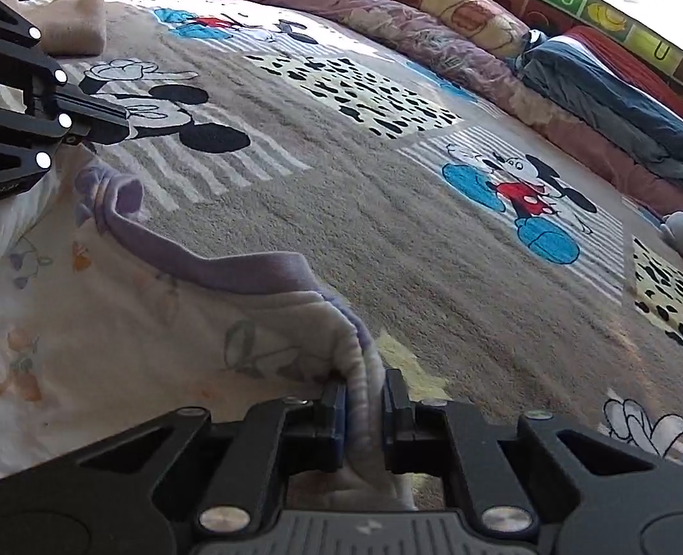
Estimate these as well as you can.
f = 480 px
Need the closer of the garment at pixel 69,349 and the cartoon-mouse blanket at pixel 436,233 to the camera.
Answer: garment
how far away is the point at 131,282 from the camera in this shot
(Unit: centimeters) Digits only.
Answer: 16.5
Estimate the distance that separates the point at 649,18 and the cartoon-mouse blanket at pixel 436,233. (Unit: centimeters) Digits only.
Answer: 146.2
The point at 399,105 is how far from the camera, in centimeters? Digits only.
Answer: 70.3
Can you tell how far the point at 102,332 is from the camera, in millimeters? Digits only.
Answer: 163
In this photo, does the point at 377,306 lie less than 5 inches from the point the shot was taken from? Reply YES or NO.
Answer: NO
